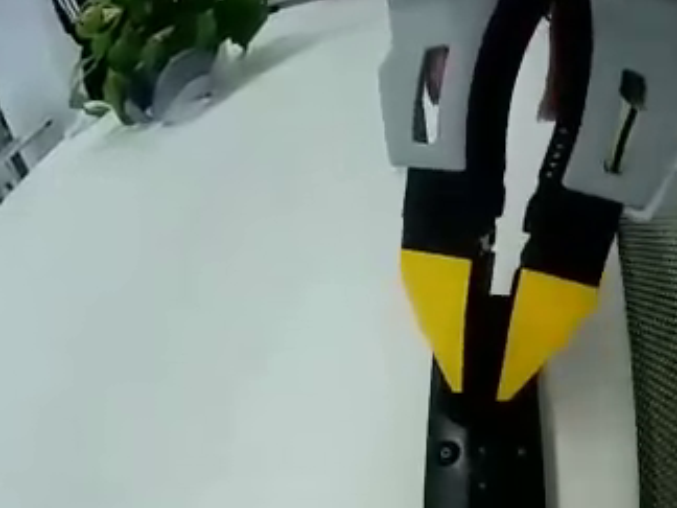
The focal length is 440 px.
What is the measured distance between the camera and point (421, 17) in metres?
0.105

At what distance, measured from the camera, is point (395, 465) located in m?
0.138

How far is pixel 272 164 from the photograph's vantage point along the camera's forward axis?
0.346 m

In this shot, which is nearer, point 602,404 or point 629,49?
point 629,49

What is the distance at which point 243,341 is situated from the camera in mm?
206

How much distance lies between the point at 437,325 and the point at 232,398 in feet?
0.344

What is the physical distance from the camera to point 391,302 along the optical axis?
7.73 inches

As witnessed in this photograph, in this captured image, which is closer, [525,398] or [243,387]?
[525,398]

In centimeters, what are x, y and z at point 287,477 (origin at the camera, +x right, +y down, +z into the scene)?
(-2.3, 7.8, 14.7)

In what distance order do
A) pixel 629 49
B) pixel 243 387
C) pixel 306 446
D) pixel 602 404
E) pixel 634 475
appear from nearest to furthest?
pixel 629 49
pixel 634 475
pixel 602 404
pixel 306 446
pixel 243 387

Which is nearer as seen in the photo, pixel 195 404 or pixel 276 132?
pixel 195 404

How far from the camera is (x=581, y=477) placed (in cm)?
11.2

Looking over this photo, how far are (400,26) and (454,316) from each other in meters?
0.083

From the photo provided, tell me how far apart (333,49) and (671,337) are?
2.055 feet

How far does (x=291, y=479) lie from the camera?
0.478ft

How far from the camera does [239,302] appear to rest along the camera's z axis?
0.229 m

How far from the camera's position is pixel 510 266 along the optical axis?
0.194 m

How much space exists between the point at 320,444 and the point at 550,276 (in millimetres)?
102

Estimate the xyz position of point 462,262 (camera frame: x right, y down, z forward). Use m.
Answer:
(0.032, 0.002, 0.113)

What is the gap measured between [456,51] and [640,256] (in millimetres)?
149

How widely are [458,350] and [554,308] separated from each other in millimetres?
32

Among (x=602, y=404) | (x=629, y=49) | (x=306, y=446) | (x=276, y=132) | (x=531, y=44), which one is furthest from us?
(x=531, y=44)

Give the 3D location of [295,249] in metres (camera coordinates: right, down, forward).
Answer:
(-0.024, -0.003, 0.247)
